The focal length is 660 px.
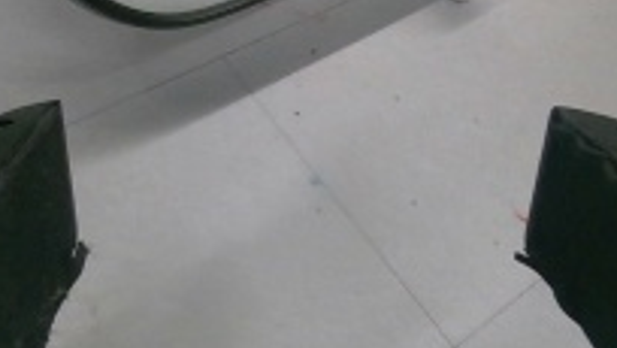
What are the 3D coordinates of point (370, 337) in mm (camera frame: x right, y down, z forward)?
(13, 36, 144)

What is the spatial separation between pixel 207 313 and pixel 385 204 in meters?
0.052

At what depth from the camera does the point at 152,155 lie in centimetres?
15.4

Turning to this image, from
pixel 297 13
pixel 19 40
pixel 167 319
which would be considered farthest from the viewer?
pixel 297 13

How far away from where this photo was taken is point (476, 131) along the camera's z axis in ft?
0.590

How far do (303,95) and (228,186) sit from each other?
3.4 cm

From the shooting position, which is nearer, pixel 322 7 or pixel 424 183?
pixel 424 183

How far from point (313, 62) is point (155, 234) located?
66 mm

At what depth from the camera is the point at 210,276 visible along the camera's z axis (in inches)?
5.61

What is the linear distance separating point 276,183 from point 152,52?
4.8 centimetres

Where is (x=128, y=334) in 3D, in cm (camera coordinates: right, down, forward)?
(-3.7, 3.3, 13.2)

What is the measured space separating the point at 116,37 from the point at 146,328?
0.078 metres

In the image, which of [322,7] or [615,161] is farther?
[322,7]

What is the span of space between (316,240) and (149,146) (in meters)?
0.045

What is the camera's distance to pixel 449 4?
0.202m

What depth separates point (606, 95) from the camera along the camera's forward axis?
0.198 metres

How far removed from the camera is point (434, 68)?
18.8cm

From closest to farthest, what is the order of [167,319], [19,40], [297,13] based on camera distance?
[167,319] → [19,40] → [297,13]

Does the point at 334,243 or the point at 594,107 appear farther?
the point at 594,107

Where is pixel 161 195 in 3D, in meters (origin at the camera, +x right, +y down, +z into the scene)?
(-0.034, 0.005, 0.150)

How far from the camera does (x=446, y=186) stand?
0.169 metres

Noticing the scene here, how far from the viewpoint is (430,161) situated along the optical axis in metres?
0.172

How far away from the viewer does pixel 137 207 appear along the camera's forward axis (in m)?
0.147
